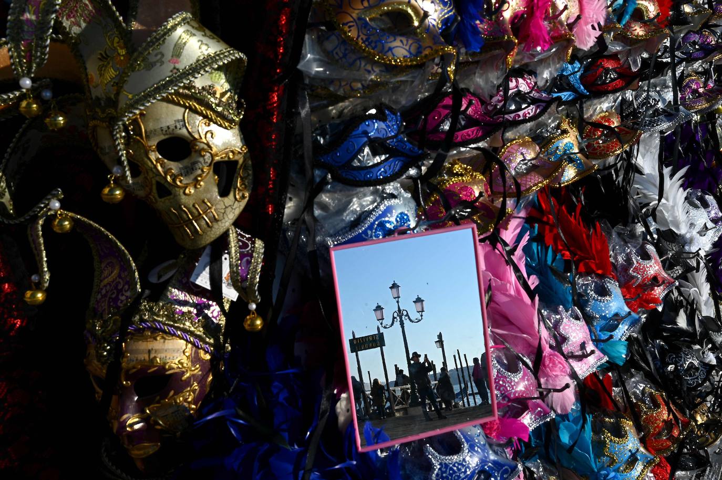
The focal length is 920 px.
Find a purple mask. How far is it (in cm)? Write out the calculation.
Pixel: (465, 123)
Opposite edges: (418, 126), (501, 118)
Apparent size = sqrt((501 - 418)^2 + (126 - 118)^2) = 83 px
Real size ≈ 13.7 cm
Depth = focal length * real size / apparent size = 920 * 13.7 / 83 = 151.9 cm
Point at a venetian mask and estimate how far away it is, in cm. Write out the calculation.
Pixel: (167, 119)
Opposite edges: (91, 0), (225, 229)
Apparent size = sqrt((225 - 91)^2 + (229 - 0)^2) = 265 px
Real size ≈ 33.7 cm
Depth = focal length * real size / apparent size = 920 * 33.7 / 265 = 117.0 cm
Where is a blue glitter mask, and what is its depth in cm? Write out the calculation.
Pixel: (369, 150)
Opposite edges: (316, 165), (406, 140)
Apparent size = sqrt((406 - 316)^2 + (165 - 140)^2) = 93 px
Real size ≈ 13.9 cm
Depth = focal length * real size / apparent size = 920 * 13.9 / 93 = 137.5 cm
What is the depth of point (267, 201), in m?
1.33
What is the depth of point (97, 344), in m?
1.24
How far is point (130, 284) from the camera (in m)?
1.26
